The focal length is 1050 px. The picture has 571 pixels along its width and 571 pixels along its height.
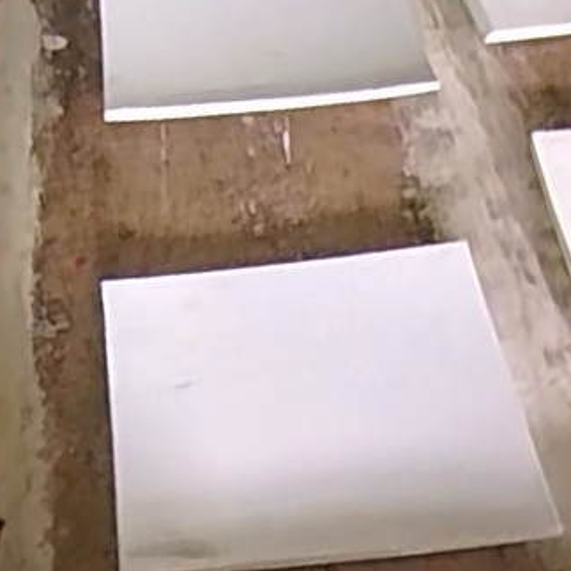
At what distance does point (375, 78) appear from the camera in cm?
85.0

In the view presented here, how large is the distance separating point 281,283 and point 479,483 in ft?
0.630

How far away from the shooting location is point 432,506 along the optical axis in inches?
26.63

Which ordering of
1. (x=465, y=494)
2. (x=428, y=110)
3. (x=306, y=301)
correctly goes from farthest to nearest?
1. (x=428, y=110)
2. (x=306, y=301)
3. (x=465, y=494)

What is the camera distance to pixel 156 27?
876 millimetres

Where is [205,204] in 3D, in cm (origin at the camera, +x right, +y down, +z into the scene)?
(-6.1, -6.2, 79.3)

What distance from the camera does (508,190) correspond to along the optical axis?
81.2cm

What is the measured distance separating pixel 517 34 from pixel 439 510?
0.421m

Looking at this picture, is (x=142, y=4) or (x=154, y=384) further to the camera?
(x=142, y=4)

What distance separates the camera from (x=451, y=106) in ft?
2.802

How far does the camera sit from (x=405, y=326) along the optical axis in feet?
2.420

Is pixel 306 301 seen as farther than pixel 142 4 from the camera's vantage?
No

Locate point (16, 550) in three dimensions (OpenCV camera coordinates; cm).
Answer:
(-16.9, 16.5, 66.2)

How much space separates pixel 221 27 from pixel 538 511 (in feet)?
1.507

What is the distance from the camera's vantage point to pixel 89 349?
73.1 cm

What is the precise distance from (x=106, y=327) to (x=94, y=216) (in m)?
0.099

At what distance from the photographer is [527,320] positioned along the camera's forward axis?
29.66 inches

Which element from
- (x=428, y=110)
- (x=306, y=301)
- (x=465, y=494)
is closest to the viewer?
(x=465, y=494)

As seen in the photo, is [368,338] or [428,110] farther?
[428,110]

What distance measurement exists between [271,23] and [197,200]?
0.184 metres

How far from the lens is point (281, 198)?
0.802 m

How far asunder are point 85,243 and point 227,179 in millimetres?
120

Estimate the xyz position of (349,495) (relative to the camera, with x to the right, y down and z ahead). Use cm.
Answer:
(3.9, 13.2, 67.9)
